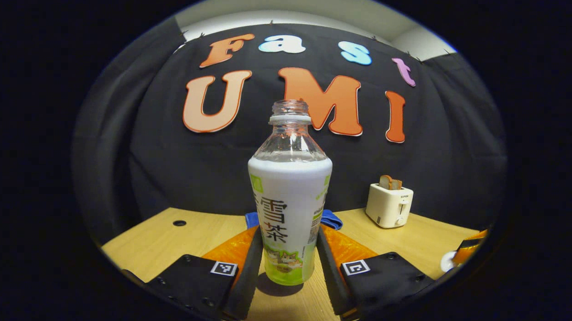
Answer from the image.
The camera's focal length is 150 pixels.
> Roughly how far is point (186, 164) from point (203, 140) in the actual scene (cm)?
12.8 cm.
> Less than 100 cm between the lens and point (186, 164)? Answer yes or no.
Yes.
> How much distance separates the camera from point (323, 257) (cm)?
8.6 cm.
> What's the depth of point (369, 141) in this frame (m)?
0.538 m.
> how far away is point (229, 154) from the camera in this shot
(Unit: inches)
19.3 in.
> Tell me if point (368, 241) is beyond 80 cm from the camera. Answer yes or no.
No.
